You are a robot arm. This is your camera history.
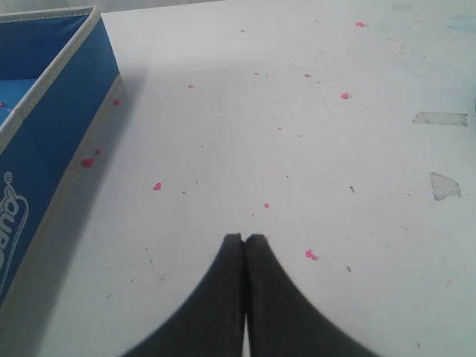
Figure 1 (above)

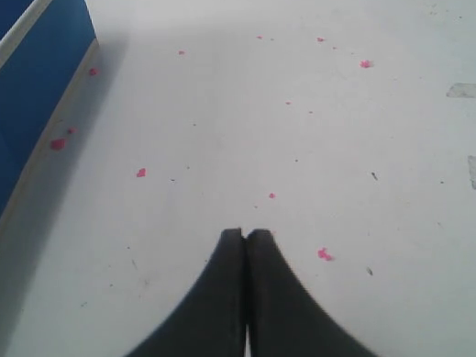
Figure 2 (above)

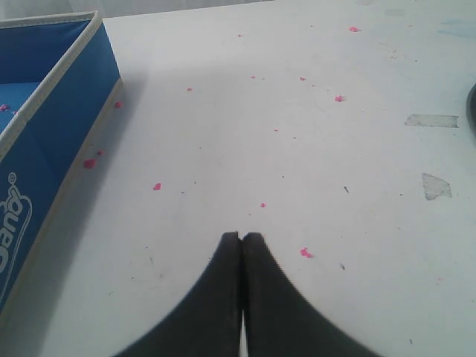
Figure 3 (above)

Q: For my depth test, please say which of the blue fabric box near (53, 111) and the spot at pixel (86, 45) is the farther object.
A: The spot at pixel (86, 45).
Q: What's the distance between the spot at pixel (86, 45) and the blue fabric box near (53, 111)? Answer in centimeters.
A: About 9.5 centimeters.
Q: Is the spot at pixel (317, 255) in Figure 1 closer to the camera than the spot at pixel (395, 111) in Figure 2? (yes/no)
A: Yes.
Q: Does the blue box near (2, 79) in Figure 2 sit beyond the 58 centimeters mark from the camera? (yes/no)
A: No.
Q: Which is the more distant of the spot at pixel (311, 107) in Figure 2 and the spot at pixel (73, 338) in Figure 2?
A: The spot at pixel (311, 107) in Figure 2.
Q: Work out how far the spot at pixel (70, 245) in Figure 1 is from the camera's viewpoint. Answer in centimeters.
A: About 30.0 centimeters.
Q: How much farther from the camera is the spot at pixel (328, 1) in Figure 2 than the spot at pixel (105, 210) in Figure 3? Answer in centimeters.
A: 18.2 centimeters.
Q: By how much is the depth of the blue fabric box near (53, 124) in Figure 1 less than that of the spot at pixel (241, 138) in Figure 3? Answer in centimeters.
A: 5.5 centimeters.
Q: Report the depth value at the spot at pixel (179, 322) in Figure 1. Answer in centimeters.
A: About 7.3 centimeters.
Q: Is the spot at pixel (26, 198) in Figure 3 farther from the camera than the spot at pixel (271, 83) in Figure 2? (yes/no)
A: No.
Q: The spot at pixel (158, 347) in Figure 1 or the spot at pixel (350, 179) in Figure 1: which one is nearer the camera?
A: The spot at pixel (158, 347) in Figure 1.
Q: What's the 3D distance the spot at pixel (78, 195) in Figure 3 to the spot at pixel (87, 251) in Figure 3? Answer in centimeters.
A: About 6.6 centimeters.
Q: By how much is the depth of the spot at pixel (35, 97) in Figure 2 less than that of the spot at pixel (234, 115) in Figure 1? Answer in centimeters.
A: 5.4 centimeters.
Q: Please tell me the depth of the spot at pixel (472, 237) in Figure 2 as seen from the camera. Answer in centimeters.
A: About 28.1 centimeters.
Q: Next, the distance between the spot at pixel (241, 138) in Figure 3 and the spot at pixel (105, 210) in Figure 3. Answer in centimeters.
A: About 14.9 centimeters.
